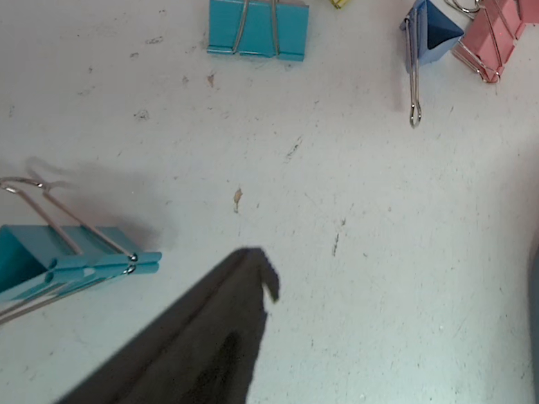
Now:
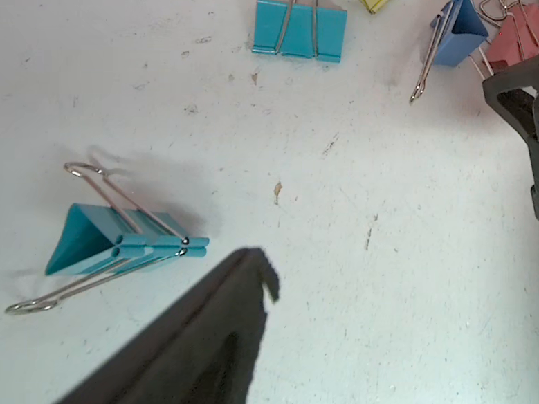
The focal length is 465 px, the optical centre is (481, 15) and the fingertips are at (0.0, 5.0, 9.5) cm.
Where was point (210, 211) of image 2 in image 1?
[164, 222]
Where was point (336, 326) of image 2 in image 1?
[302, 337]
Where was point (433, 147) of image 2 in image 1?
[404, 146]
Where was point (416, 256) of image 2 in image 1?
[387, 260]
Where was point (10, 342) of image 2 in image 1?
out of view
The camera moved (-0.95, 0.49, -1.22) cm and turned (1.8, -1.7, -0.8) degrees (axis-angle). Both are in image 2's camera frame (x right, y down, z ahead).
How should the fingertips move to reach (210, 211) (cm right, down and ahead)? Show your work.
Match in image 1: (164, 222)
Lens distortion: small
Corrected for the turn = (164, 222) rotated by (-1.8, 1.7, 0.8) degrees = (177, 231)
Parallax in x = 177 − 210 = -33 px
Pixels from centre = 177 − 481 = -304 px
Depth = (focal length × move right − pixels from centre × move ahead) / parallax = (465 × (-0.95) − (-304) × (-1.22)) / (-33) = (-441.75 − 370.88) / (-33) = -812.63 / (-33) = 24.6 cm
Right of the camera ≈ -14.4 cm
Down from the camera ≈ 9.8 cm
From the fingertips = (right, down, depth) − fingertips = (-14.4, 9.8, 24.6) − (0.0, 5.0, 9.5) = (-14.4, 4.8, 15.1) cm
Between the fingers? no
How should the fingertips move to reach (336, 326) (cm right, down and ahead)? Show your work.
Match in image 1: (302, 337)
Lens distortion: small
Corrected for the turn = (302, 337) rotated by (-1.8, 1.7, 0.8) degrees = (309, 353)
Parallax in x = 309 − 336 = -27 px
Pixels from centre = 309 − 481 = -172 px
Depth = (focal length × move right − pixels from centre × move ahead) / parallax = (465 × (-0.95) − (-172) × (-1.22)) / (-27) = (-441.75 − 209.84) / (-27) = -651.59 / (-27) = 24.1 cm
Right of the camera ≈ -7.5 cm
Down from the camera ≈ 15.2 cm
From the fingertips = (right, down, depth) − fingertips = (-7.5, 15.2, 24.1) − (0.0, 5.0, 9.5) = (-7.5, 10.2, 14.6) cm
Between the fingers? no
